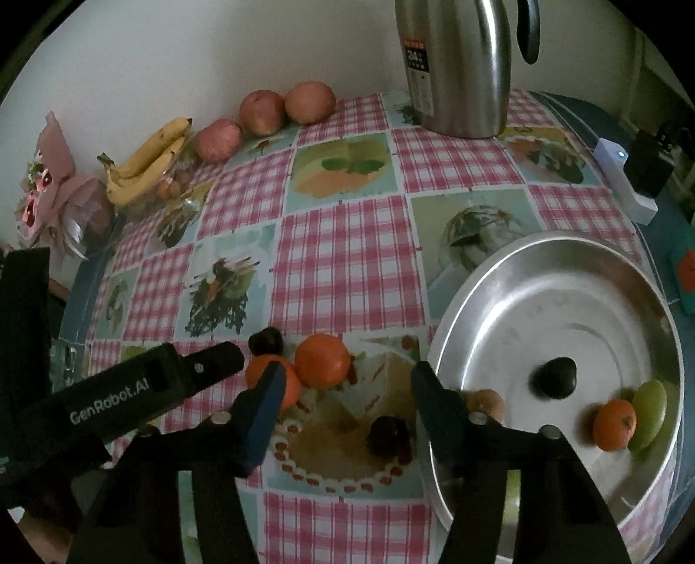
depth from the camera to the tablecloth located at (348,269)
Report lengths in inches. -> The camera is separated from the tablecloth located at (348,269) by 8.3 inches.
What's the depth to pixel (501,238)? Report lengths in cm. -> Looking through the camera, pixel (501,238) is about 18.6 centimetres away.
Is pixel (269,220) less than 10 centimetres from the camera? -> no
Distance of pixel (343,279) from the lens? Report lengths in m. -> The camera sees pixel (343,279) at a depth of 0.209 metres.
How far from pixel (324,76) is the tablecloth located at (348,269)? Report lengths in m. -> From the tablecloth located at (348,269) to pixel (324,76) it is 0.334 metres.
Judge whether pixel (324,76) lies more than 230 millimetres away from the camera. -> yes
